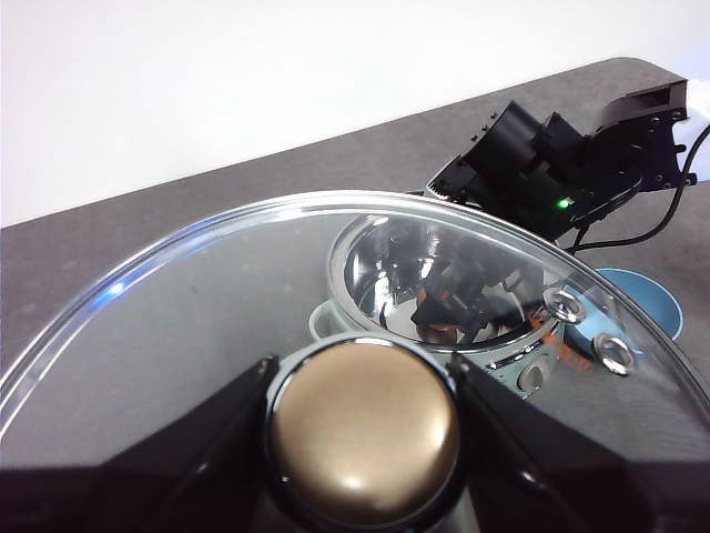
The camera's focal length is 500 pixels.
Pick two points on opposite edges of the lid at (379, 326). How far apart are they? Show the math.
Real size ≈ 20.5 cm
Opposite edges: (45, 330), (655, 324)
Size in the image = √((655 − 45)² + (330 − 324)²) = 610 px
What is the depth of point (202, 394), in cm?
17.1
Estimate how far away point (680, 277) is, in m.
0.648
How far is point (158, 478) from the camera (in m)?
0.072
